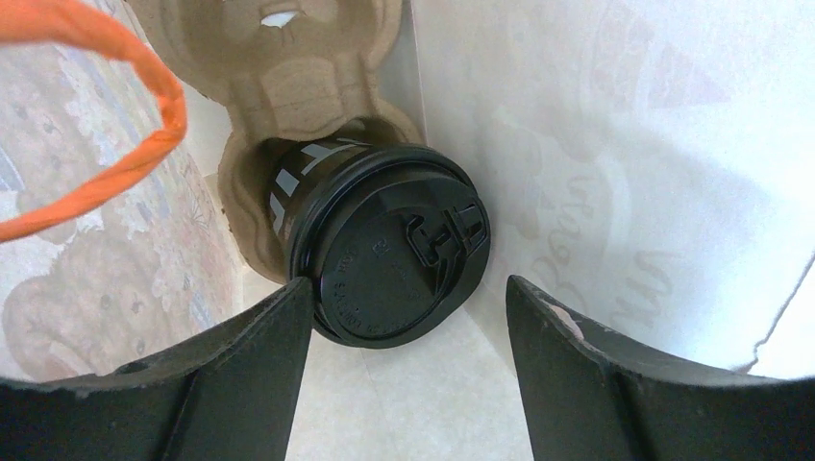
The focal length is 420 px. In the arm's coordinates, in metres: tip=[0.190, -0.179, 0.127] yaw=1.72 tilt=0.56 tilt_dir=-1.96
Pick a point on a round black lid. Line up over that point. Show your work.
Round black lid: at (388, 242)
Where the gripper would land: (468, 209)
Offset right in the image ≈ -0.024 m
Offset up in the image ≈ -0.007 m
Image right, in the arm's axes = (cos(yaw), sin(yaw)) = (cos(1.72), sin(1.72)) = (-0.149, 0.989)
Image up, in the arm's axes = (-sin(yaw), cos(yaw)) = (-0.989, -0.149)
Move = offset right × image right + offset up × image up = -0.024 × (-0.149, 0.989) + (-0.007) × (-0.989, -0.149) = (0.010, -0.023) m
Target = tip + move = (0.190, -0.179) + (0.010, -0.023) = (0.200, -0.202) m
Length of the move = √(0.010² + (-0.023)²) = 0.025 m
Already lined up (within 0.02 m)? 0.025 ≥ 0.02, so no
